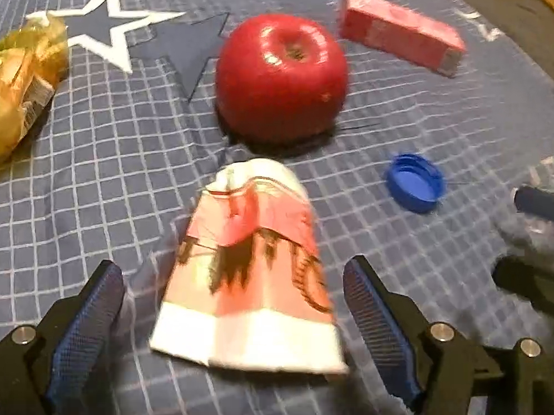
Let's figure out how wide the red apple seen at <280, 84> is.
2.8 in
For the crushed red-and-white paper cup seen at <253, 272> and the yellow snack wrapper seen at <16, 97>, whose distance to the camera is larger?
the yellow snack wrapper
What is the depth value of the red apple seen at <280, 84>?
6.3 in
